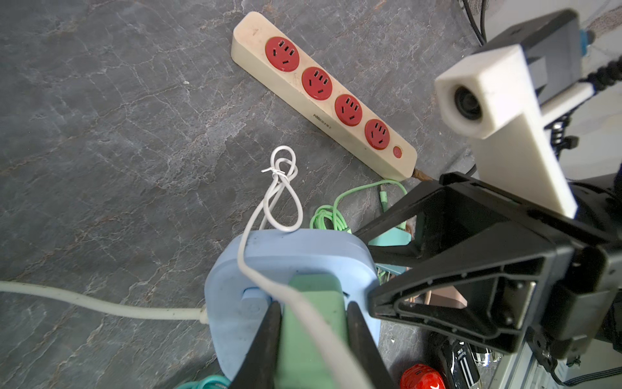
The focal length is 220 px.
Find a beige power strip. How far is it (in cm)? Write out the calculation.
Location: (264, 52)
Edge pixels: (235, 27), (408, 177)
Apparent size = √((408 - 235)² + (177 - 27)²) = 229 px
Physical size ≈ 24.3 cm
Depth = focal length × physical size / apparent size = 220 × 24.3 / 229 = 23.3 cm
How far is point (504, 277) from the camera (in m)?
0.099
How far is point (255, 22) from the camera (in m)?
0.223
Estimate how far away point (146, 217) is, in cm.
17.8
